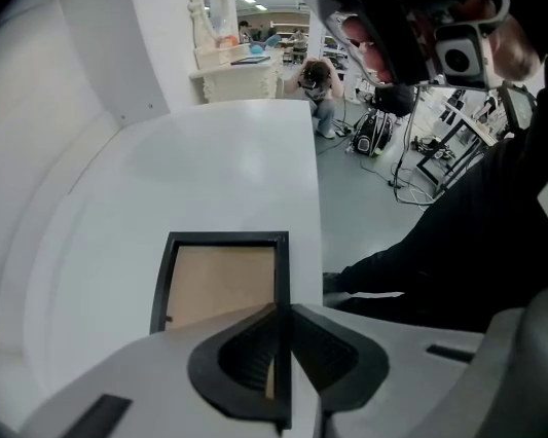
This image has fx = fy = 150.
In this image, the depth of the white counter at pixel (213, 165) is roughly 21 cm.
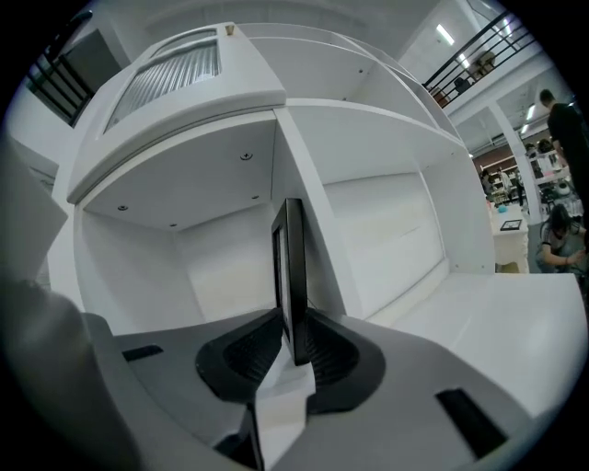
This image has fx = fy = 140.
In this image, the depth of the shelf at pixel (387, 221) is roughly 42 cm.
